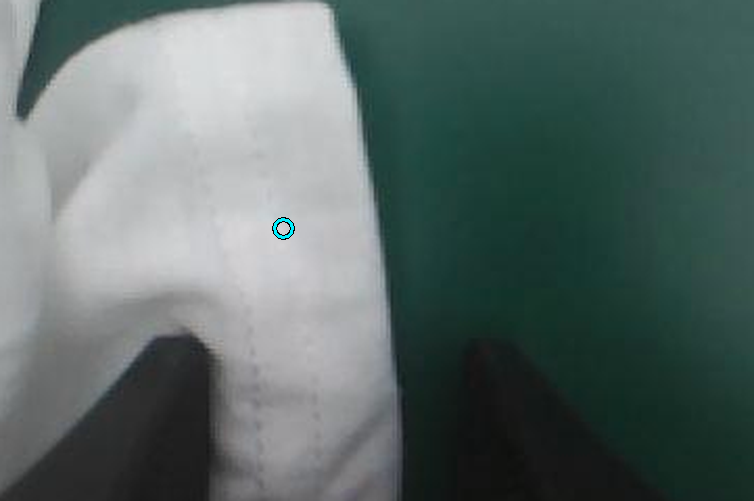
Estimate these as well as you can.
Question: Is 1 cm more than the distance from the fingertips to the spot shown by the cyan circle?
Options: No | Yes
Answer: No

